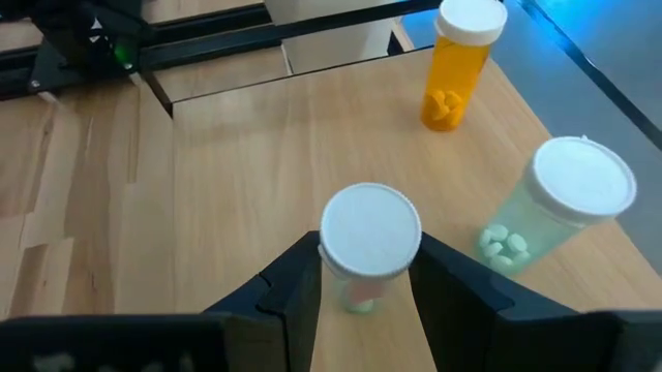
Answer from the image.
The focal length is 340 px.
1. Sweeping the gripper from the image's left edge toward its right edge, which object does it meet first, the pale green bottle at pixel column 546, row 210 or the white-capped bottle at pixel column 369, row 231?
the white-capped bottle
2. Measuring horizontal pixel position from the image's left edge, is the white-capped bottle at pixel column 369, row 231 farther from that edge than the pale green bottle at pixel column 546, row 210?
no
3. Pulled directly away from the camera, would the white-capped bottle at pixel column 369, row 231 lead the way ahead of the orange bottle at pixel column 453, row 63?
no
